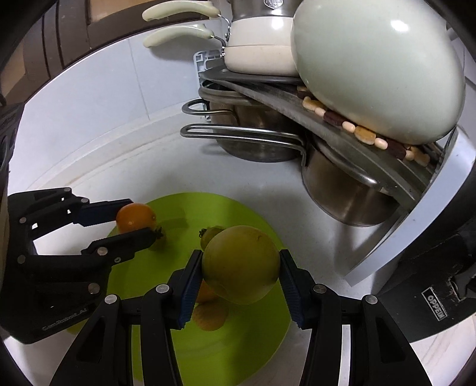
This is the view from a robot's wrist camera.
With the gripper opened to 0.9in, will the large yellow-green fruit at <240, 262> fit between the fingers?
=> No.
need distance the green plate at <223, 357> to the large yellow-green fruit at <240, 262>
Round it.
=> 4in.
